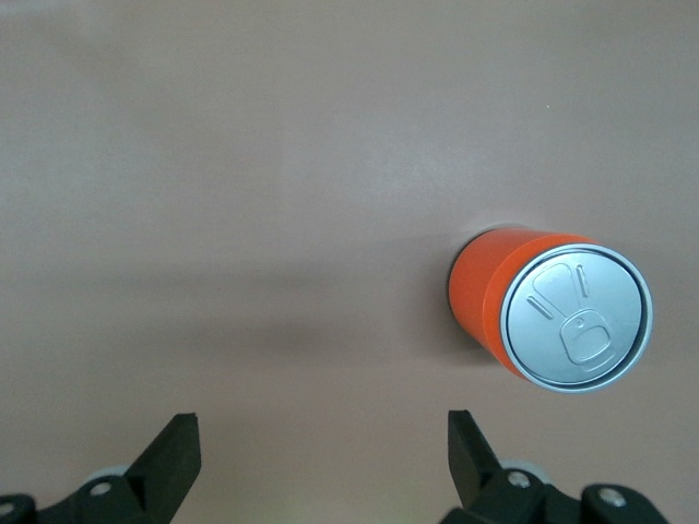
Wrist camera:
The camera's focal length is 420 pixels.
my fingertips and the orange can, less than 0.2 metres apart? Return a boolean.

false

